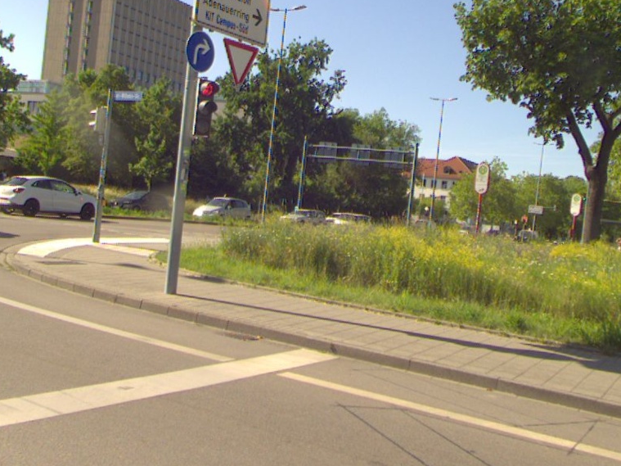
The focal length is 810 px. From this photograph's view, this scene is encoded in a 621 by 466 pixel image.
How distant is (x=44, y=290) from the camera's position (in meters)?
11.9

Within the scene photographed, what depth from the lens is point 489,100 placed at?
1131 inches

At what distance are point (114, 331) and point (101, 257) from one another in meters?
7.60

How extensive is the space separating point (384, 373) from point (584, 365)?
9.41 feet

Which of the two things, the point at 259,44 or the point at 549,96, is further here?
the point at 549,96

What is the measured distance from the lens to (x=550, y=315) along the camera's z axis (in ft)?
42.4

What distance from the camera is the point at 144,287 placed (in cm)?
1262

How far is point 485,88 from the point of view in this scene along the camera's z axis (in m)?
27.2

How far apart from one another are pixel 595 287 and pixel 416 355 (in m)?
5.01

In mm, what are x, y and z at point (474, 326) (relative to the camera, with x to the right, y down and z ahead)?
(2392, 1321, 12067)

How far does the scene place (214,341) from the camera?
31.0 feet

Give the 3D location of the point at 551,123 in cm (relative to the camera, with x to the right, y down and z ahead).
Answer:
(749, -331, 2572)

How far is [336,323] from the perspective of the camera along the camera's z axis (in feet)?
36.6

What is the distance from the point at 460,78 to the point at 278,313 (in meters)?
17.5

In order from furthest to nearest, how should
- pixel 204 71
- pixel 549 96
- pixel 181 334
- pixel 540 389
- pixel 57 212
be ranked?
pixel 57 212
pixel 549 96
pixel 204 71
pixel 181 334
pixel 540 389

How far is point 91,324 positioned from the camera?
9.48 m

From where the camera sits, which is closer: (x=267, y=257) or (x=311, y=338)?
(x=311, y=338)

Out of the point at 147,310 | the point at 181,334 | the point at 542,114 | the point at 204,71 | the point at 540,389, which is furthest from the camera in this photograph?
the point at 542,114

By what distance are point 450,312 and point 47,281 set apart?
636 cm

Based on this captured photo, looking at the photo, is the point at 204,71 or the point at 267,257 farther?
the point at 267,257

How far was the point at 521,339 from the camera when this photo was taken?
11623 millimetres

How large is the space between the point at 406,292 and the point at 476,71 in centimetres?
1554

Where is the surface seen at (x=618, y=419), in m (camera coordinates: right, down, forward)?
(3.03, 1.77, 8.21)
